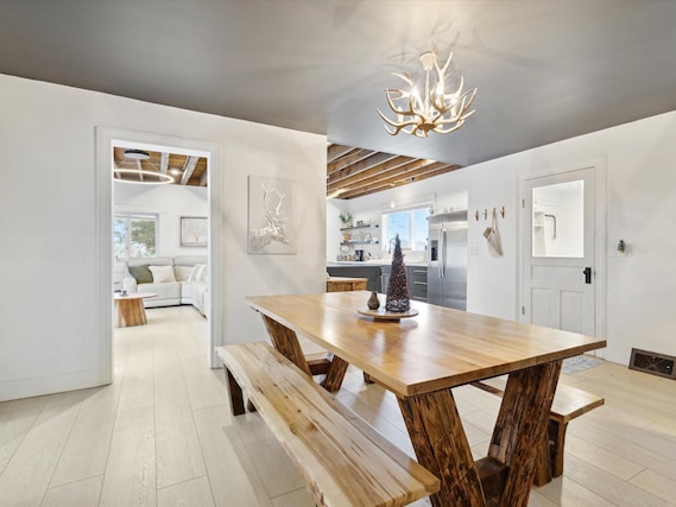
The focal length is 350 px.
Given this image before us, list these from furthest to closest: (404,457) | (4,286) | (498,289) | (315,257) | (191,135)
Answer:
(498,289), (315,257), (191,135), (4,286), (404,457)

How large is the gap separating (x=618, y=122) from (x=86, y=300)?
4.95m

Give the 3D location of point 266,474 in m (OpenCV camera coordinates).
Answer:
(-0.34, 1.08, 1.73)

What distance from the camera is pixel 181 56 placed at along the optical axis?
2.28m

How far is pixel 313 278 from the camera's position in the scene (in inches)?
149

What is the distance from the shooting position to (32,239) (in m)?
2.66

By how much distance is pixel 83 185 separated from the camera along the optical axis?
2.81m

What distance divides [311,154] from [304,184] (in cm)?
33

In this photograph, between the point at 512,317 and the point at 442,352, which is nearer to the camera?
the point at 442,352

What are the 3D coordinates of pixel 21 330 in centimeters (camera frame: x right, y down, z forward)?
(-230, 56, 264)

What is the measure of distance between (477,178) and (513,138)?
3.91 ft

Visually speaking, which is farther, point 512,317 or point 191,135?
point 512,317

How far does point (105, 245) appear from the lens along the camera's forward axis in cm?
288

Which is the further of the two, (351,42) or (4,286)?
(4,286)

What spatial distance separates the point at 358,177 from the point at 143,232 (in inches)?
186

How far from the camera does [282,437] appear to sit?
4.25 feet

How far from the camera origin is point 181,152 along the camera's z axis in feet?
10.8

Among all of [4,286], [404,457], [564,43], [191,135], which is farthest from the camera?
[191,135]

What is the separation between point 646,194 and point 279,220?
3477 millimetres

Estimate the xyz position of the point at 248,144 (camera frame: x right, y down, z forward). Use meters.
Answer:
(-0.86, -1.06, 3.46)

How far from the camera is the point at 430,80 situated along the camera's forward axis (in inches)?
101

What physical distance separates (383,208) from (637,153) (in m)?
5.21

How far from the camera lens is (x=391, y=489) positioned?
0.98 m
